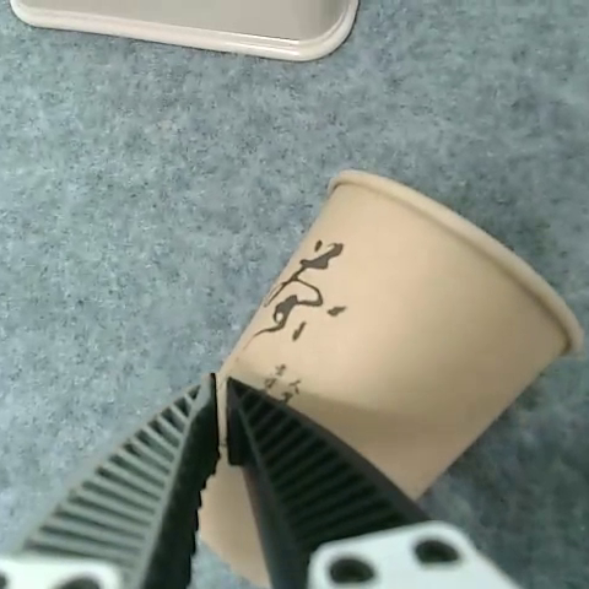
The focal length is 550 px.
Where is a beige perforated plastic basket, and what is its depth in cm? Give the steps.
Position in the image: (195, 19)
Edge pixels: (65, 30), (350, 30)
Apparent size = 350 - 65 = 285 px
Real size ≈ 11.8 cm
Depth = focal length × real size / apparent size = 550 × 11.8 / 285 = 22.8 cm
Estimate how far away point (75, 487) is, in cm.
9.0
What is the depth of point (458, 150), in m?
0.20
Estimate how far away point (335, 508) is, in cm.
8.6
